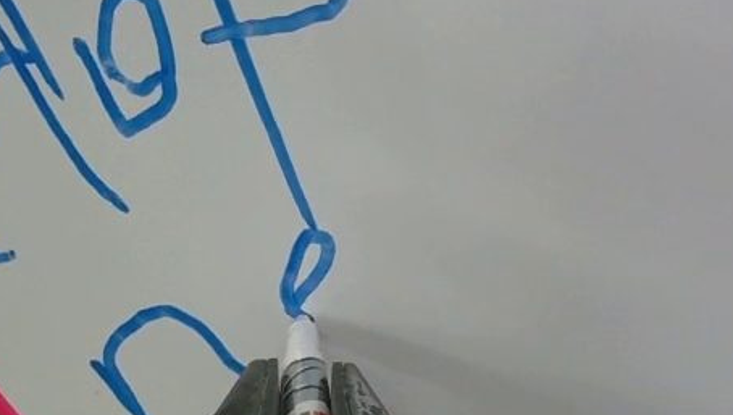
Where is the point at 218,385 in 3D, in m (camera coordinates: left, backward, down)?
(0.040, -0.185, 0.048)

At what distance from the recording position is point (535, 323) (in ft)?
0.595

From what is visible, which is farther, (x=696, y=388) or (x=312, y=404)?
(x=696, y=388)

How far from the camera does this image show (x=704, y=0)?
15.9 centimetres

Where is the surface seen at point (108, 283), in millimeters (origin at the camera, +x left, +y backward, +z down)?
(67, -177, 20)

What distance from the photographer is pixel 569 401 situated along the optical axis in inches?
7.40

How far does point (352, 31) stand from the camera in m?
0.161

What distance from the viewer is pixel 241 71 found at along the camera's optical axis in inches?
6.41

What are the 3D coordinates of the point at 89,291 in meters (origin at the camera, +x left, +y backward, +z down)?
(0.072, -0.177, 0.022)

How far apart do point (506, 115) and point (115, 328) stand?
0.113 m

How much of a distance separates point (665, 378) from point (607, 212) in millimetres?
50

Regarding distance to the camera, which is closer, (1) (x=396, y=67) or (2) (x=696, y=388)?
(1) (x=396, y=67)

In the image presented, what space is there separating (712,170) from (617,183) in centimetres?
2.2

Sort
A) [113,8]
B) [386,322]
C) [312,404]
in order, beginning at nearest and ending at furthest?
[312,404] < [113,8] < [386,322]

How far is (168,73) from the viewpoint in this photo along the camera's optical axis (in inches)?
6.40

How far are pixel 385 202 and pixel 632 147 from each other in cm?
5.9

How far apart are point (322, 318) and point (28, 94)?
90mm

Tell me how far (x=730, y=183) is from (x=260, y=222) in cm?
11.2

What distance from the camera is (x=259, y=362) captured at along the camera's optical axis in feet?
0.457

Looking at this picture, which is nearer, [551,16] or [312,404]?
[312,404]

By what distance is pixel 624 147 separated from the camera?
16.8 cm

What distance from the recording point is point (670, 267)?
17.7 centimetres

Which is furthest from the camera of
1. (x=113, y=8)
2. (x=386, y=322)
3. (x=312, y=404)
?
(x=386, y=322)
